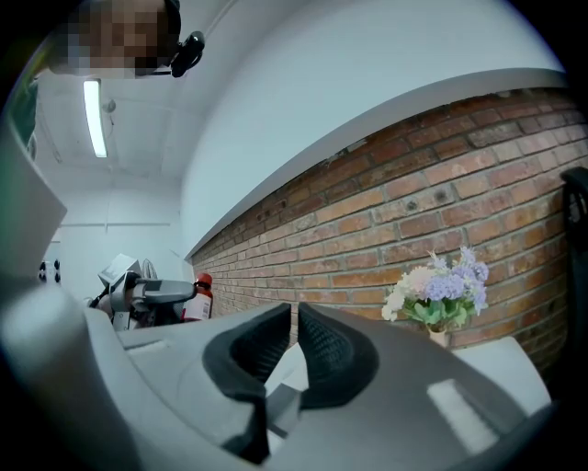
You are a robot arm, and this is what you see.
Operator: What's the depth to the bottle at 201,296 in centimetres?
Robot: 18.0 centimeters.
Operator: How much distance separates the camera from the spot at pixel 344,111 in centimetres?
Robot: 27.3 centimeters.
Operator: Which is closer to the camera if you compare the spot at pixel 178,182 and the spot at pixel 392,222?
Robot: The spot at pixel 392,222.
Operator: If you stretched a string from the bottle at 201,296 straight to the spot at pixel 344,111, how long would it be in centimetres?
Robot: 50.0 centimeters.
Operator: At what distance from the camera does the spot at pixel 186,163 appear in centimetres?
Robot: 203.9 centimeters.
Operator: Work out how far the spot at pixel 297,193 is from the camera's viewpoint. Report lengths in centimetres.
Robot: 56.9 centimeters.
